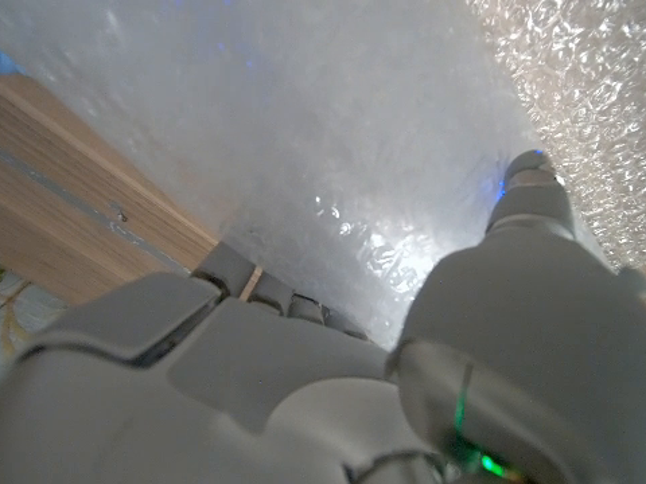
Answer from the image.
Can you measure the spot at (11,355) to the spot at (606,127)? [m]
Looks like 0.690 m.
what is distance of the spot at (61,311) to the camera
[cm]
Looks like 48.3 cm.
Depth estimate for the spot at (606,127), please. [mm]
182 mm, roughly.
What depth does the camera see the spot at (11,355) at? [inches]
Roughly 16.8 in.
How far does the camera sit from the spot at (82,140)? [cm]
It's about 27.3 cm away.
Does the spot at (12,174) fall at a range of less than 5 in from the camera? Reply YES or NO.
NO.
